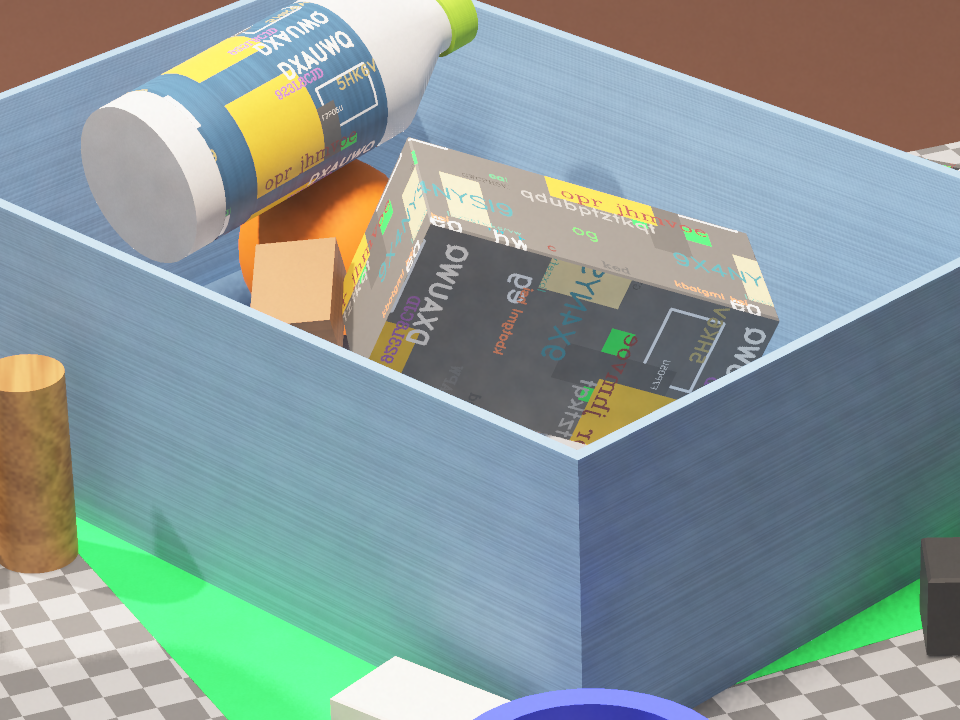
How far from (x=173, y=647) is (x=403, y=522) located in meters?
0.111

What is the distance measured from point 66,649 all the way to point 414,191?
208 millimetres

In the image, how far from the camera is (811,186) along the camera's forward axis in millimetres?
1692

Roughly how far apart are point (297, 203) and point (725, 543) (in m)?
0.286

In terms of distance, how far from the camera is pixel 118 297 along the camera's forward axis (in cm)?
159.9

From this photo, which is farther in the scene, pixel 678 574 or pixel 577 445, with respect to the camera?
pixel 577 445

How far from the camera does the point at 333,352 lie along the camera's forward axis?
4.985 feet

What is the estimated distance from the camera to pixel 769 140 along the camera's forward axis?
5.576ft

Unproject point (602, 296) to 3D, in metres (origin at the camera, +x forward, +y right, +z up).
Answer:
(1.596, 0.044, 0.023)

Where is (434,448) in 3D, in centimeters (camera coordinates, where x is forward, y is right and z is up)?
(149.7, -1.5, -3.0)

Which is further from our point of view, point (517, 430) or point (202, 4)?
point (202, 4)

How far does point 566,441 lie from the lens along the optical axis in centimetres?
169.7

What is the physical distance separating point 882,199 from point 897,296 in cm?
12.6

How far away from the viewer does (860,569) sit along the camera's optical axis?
5.185ft

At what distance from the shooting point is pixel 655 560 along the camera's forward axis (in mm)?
1491

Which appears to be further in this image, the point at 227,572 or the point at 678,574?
the point at 227,572

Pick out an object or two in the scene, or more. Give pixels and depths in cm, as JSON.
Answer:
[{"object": "box", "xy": [548, 295], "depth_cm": 159.2}, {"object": "cylinder", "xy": [35, 467], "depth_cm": 161.0}]

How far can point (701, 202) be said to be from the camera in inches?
68.47
